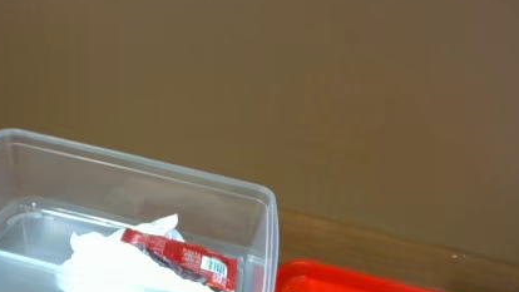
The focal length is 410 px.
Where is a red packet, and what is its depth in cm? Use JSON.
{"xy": [201, 265], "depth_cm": 45.2}
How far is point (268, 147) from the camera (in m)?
0.56
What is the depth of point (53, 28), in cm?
51.6
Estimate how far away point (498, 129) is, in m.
0.52
